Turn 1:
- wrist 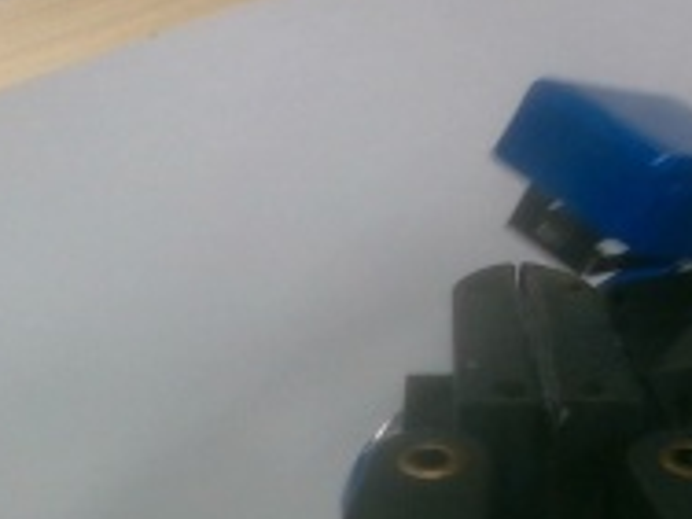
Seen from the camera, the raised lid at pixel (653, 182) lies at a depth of 8.8 centimetres.
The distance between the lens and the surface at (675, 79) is 26.6 centimetres.
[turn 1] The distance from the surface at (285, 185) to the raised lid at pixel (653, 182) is 15.3 centimetres.
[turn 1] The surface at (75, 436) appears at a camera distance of 17.7 centimetres.
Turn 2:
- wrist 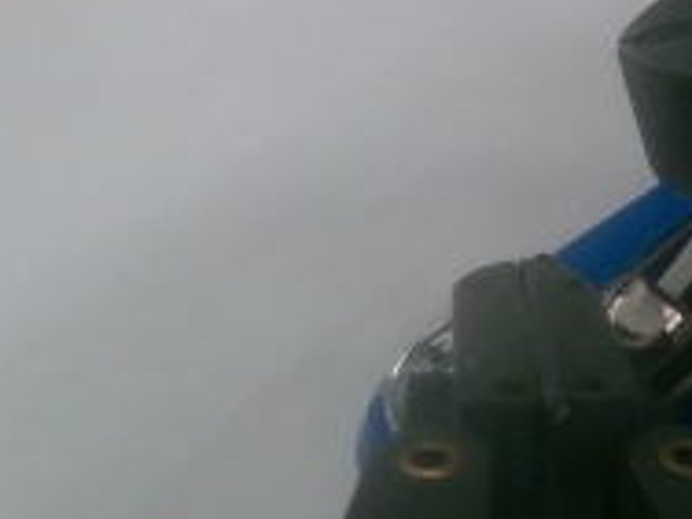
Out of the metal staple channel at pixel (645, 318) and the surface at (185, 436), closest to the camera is the metal staple channel at pixel (645, 318).
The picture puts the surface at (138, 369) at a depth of 15.2 centimetres.
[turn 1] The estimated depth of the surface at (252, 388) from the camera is 18.4 centimetres.
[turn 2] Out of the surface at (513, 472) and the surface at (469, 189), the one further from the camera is the surface at (469, 189).
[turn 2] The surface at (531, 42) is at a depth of 21.6 centimetres.
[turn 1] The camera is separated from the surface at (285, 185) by 23.2 centimetres.
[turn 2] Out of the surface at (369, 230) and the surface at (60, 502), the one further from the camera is the surface at (369, 230).
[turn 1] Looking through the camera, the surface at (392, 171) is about 23.5 centimetres away.
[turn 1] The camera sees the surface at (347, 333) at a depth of 19.4 centimetres.
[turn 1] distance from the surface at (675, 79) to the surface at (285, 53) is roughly 13.4 centimetres
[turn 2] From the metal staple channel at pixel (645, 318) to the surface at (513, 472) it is 5.6 centimetres.
